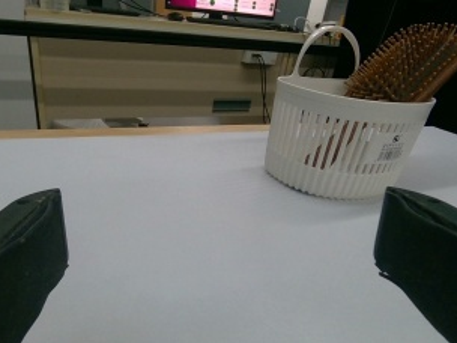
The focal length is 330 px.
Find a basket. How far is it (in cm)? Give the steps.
Pixel: (340, 140)
Edges: (277, 87), (409, 152)
Size in pixels = √((409 - 277)² + (152 - 87)²) = 147 px
Physical size ≈ 14.3 cm
Distance from the camera = focal length · physical size / size in pixels = 330 · 14.3 / 147 = 32.1 cm
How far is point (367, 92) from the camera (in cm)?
35.2
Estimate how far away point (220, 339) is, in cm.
17.3
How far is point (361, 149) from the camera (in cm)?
29.6
